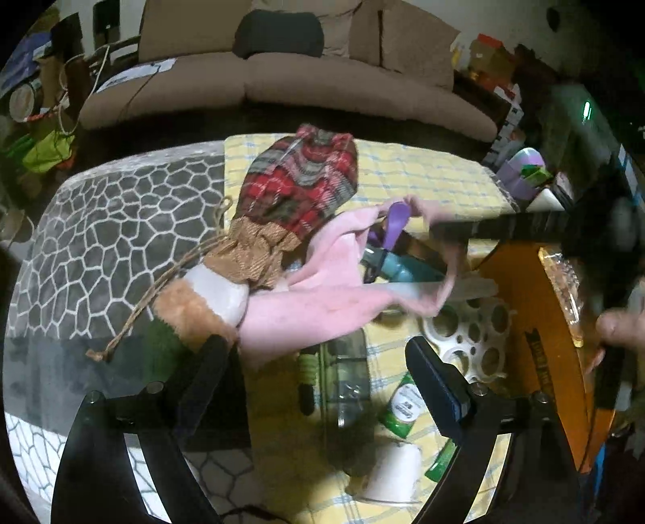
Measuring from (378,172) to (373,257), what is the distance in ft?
0.56

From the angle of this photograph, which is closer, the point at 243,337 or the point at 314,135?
the point at 243,337

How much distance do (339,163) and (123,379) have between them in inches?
9.70

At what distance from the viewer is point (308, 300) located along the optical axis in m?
0.16

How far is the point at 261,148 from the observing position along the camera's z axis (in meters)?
0.31

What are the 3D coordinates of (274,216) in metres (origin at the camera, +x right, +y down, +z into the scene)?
(-0.028, -0.034, 0.159)

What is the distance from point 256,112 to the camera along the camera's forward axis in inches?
26.39

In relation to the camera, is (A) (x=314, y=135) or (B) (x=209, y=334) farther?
(A) (x=314, y=135)

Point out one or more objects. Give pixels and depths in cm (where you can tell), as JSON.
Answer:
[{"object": "grey pebble-pattern mat", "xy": [101, 250]}, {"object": "purple spoon", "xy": [393, 226], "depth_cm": 19.6}, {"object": "orange box", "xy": [524, 302], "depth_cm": 18.8}, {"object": "red plaid drawstring bag", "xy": [302, 181], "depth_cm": 17.0}, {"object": "plush toy", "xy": [201, 306], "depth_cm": 13.7}, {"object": "yellow checked tablecloth", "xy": [423, 173], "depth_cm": 35.5}]

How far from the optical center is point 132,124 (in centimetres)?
52.8

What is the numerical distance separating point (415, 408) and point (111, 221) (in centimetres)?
35.9

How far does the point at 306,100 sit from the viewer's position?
67.3cm

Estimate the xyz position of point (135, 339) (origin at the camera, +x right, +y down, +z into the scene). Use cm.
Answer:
(-14.9, 5.9, 15.8)

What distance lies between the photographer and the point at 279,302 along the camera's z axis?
160 mm

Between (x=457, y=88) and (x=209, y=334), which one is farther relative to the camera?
(x=457, y=88)

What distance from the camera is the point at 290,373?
6.63 inches

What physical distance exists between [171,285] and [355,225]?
14.9cm

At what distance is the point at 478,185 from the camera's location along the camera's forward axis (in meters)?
0.39
